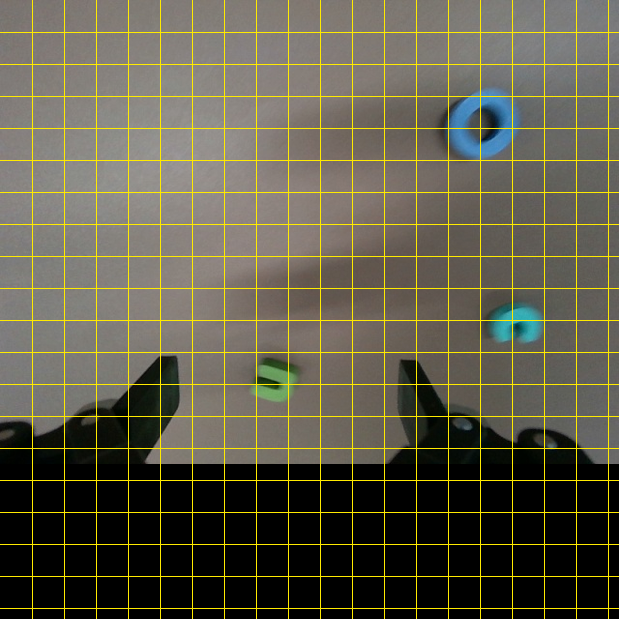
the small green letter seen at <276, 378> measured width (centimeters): 2.6
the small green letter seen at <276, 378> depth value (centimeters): 23.3
